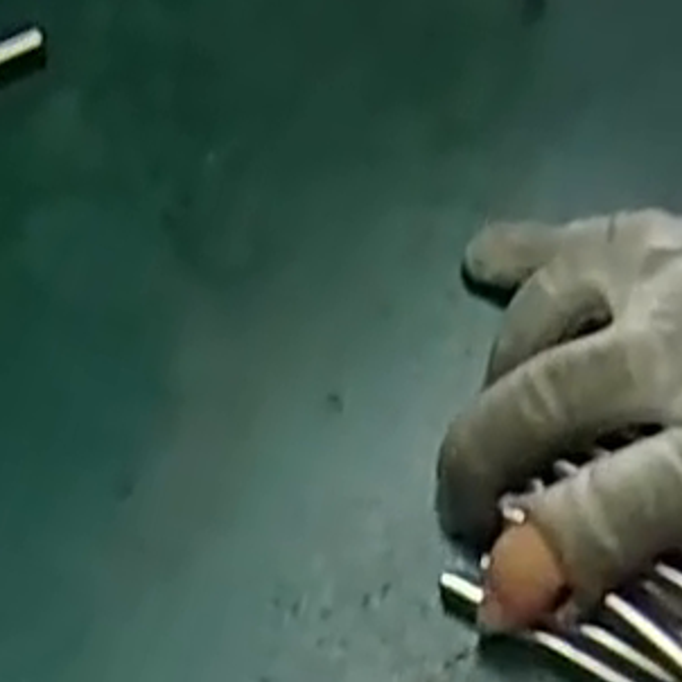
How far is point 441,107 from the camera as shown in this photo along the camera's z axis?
43.2 cm

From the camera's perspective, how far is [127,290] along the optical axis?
39.1 centimetres

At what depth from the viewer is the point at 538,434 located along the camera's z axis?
0.326m

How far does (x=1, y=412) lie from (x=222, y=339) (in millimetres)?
56

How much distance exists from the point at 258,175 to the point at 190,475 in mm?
91

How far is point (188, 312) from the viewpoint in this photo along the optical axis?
388 millimetres

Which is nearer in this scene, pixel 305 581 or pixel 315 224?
pixel 305 581

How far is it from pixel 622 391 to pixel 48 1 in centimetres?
22.4

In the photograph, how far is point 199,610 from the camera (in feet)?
1.132

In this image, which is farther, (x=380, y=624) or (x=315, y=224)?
(x=315, y=224)

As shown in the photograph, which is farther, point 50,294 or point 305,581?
point 50,294

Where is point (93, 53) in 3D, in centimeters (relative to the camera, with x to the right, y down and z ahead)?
(-7.1, -8.2, 44.4)

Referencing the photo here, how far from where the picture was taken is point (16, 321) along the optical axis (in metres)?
0.387

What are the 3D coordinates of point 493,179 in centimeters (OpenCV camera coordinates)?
(4.1, -4.4, 42.0)

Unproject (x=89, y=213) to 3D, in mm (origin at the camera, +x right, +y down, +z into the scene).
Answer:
(-65, -33, 401)

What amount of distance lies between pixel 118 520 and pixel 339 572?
53mm

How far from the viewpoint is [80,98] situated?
42.9cm

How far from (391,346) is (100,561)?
88mm

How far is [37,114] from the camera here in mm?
427

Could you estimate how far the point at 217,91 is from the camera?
43.2 centimetres

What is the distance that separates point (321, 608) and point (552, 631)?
5.1cm
